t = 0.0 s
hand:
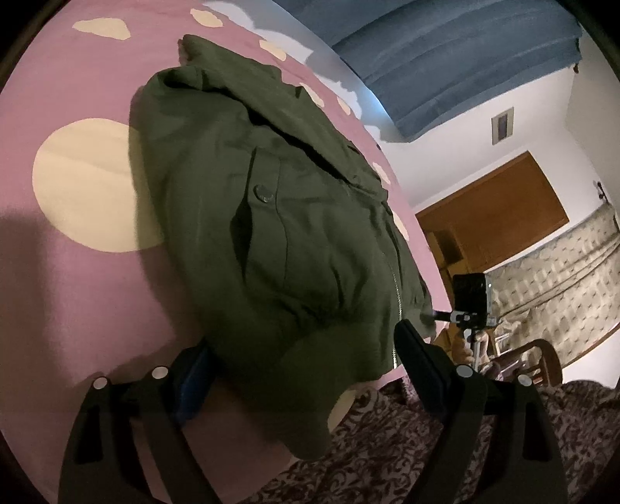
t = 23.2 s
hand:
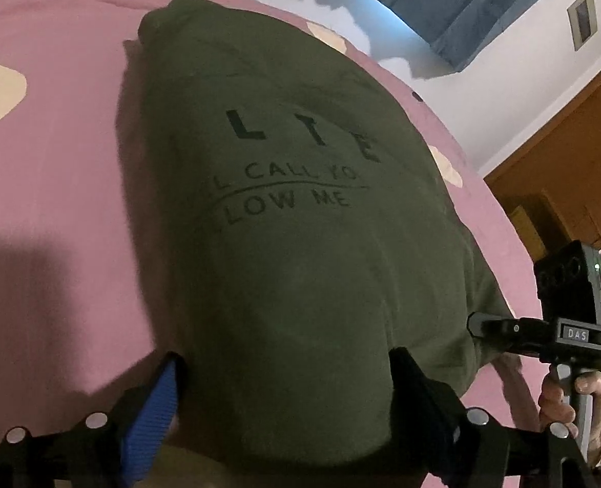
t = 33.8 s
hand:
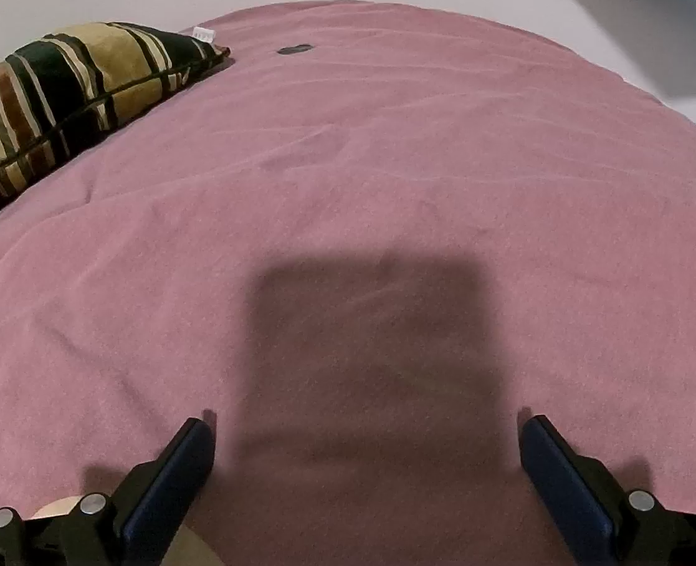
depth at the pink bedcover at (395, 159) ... 161 millimeters
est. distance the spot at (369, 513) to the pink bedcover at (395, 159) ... 137 millimeters
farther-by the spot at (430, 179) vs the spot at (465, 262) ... 28 millimeters
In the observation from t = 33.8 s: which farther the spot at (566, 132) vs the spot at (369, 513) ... the spot at (566, 132)
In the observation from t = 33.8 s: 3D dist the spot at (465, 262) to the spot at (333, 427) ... 69 millimeters
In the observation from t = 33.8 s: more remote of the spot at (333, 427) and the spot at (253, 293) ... the spot at (253, 293)
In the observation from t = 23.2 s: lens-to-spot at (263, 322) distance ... 82 millimeters
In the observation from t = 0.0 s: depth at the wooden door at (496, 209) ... 1761 millimeters
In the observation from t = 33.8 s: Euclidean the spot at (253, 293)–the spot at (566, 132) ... 183 millimeters
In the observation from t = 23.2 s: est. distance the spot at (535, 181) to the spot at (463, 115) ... 803 millimeters
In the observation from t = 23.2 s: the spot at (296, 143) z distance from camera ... 119 millimeters
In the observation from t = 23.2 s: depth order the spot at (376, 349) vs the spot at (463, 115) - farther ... the spot at (463, 115)
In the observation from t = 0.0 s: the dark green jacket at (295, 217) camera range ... 156 millimeters
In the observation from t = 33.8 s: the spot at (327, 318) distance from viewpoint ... 113 millimeters
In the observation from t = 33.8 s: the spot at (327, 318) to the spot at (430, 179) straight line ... 77 millimeters
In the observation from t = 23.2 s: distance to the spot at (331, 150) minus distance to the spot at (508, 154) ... -1591 millimeters
